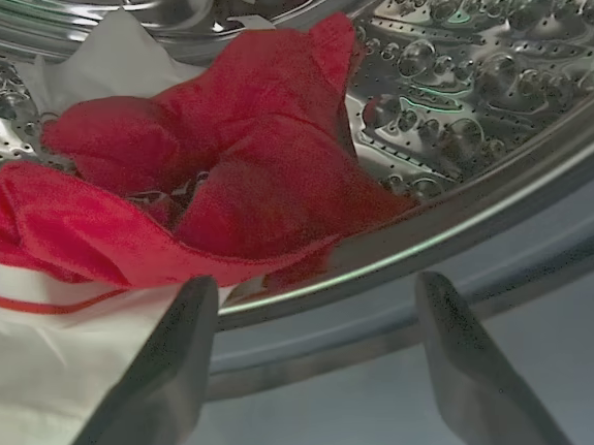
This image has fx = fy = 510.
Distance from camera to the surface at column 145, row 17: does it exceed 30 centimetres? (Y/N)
Y.
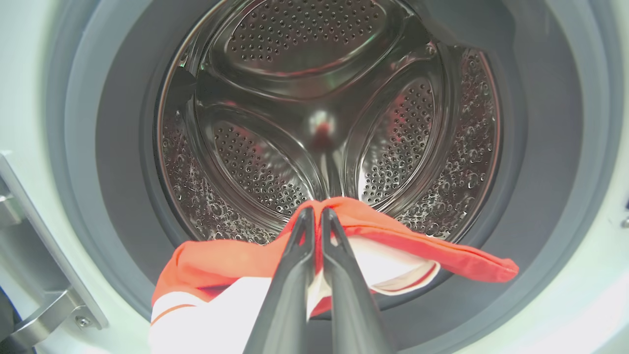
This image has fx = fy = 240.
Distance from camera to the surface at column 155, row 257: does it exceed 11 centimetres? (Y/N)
Y.
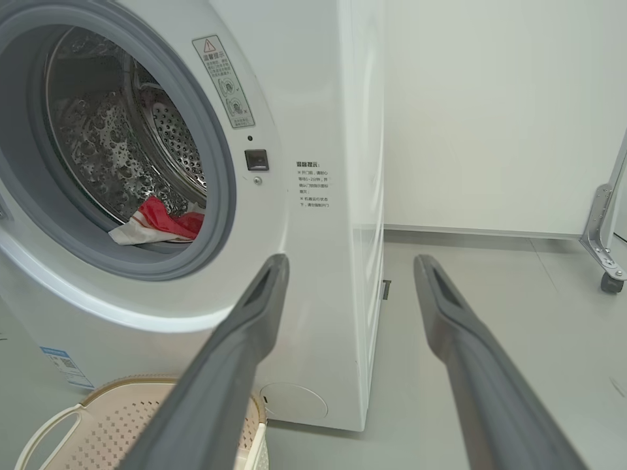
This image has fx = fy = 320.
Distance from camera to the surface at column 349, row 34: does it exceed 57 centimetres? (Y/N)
N.
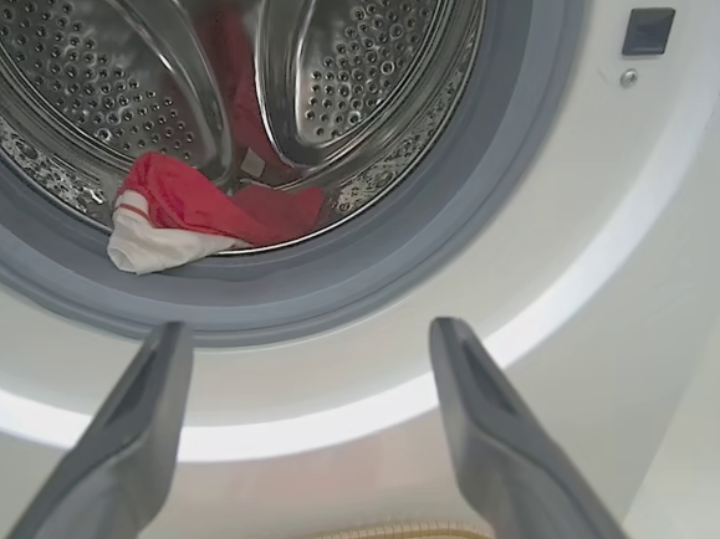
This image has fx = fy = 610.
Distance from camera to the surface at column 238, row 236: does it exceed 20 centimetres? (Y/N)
Y.
